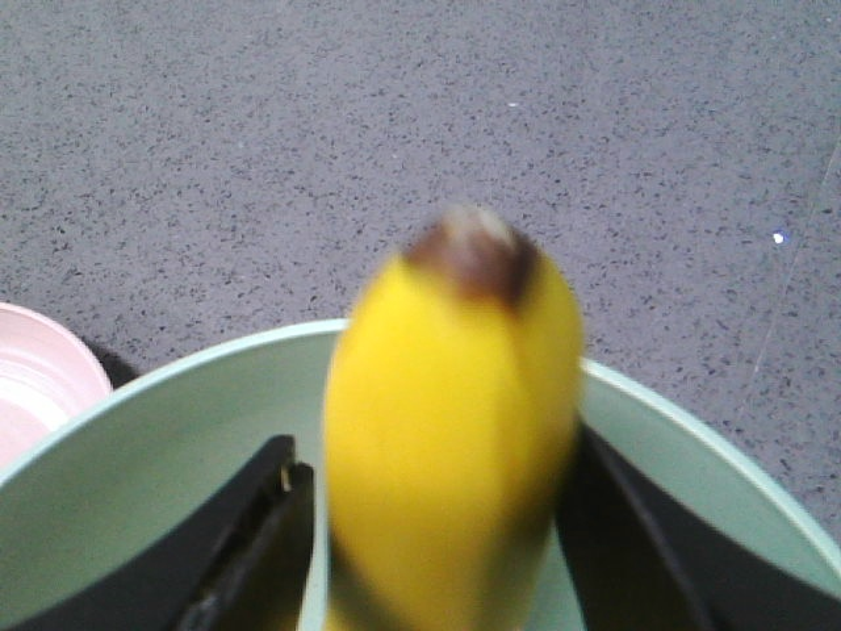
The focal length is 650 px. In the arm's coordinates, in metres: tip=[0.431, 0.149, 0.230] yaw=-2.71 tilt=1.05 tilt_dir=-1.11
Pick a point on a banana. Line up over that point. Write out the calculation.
Banana: at (454, 380)
Where the gripper would land: (433, 478)
Gap right in the image ≈ 0.005 m
Gap up in the image ≈ -0.001 m
Image right, in the arm's axes = (cos(yaw), sin(yaw)) = (cos(-2.71), sin(-2.71)) = (-0.908, -0.418)
Image up, in the arm's axes = (-sin(yaw), cos(yaw)) = (0.418, -0.908)
Move = gap right × image right + gap up × image up = 0.005 × (-0.908, -0.418) + (-0.001) × (0.418, -0.908) = (-0.005, -0.001) m
Target = tip + move = (0.431, 0.149) + (-0.005, -0.001) = (0.426, 0.148) m
Distance to move = √((-0.005)² + (-0.001)²) = 0.005 m
Already lined up (within 0.02 m)? 0.005 < 0.02, so yes
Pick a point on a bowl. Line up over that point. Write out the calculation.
Bowl: at (126, 469)
Where the gripper would land: (433, 478)
Gap right in the image ≈ -0.076 m
Gap up in the image ≈ 0.019 m
Image right, in the arm's axes = (cos(yaw), sin(yaw)) = (cos(-2.71), sin(-2.71)) = (-0.908, -0.418)
Image up, in the arm's axes = (-sin(yaw), cos(yaw)) = (0.418, -0.908)
Move = gap right × image right + gap up × image up = -0.076 × (-0.908, -0.418) + 0.019 × (0.418, -0.908) = (0.077, 0.015) m
Target = tip + move = (0.431, 0.149) + (0.077, 0.015) = (0.508, 0.164) m
Distance to move = √(0.077² + 0.015²) = 0.078 m
Already lined up (within 0.02 m)? 0.078 ≥ 0.02, so no
